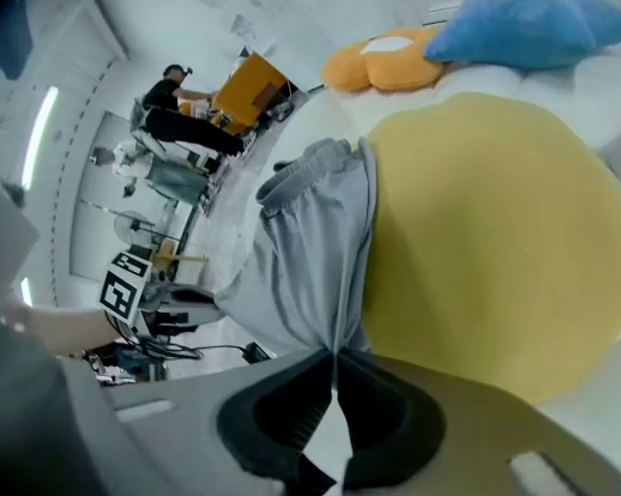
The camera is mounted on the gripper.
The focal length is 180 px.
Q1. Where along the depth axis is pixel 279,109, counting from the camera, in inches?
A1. 49.8 in

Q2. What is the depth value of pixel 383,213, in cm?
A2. 15.2 cm

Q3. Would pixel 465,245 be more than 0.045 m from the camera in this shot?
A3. Yes

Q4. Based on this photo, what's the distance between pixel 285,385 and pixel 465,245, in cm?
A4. 13.7 cm

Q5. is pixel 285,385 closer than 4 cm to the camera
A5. No

